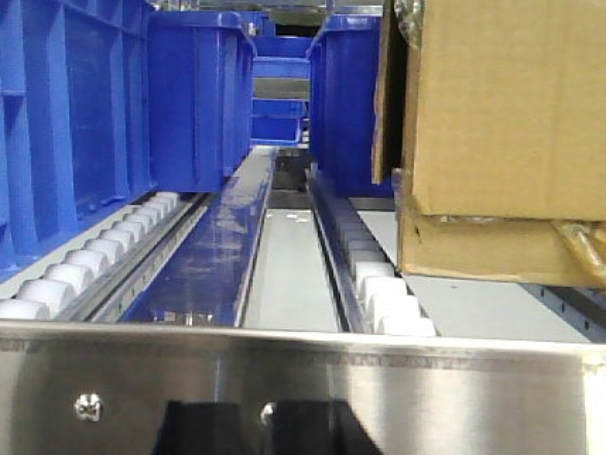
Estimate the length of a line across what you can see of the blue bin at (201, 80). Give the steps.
Actual span ≈ 18.0 cm
Edge pixels: (201, 13), (201, 191)
Span in the image = 191 − 13 = 178 px
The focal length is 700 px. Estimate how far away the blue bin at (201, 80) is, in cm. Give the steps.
Distance from the camera = focal length × actual span ÷ span in the image = 700 × 18.0 ÷ 178 = 70.8 cm
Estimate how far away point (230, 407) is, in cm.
10.9
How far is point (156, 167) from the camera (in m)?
0.724
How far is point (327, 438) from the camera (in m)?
0.101
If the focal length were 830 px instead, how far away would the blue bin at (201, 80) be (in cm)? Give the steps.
Distance from the camera = focal length × actual span ÷ span in the image = 830 × 18.0 ÷ 178 = 83.9 cm
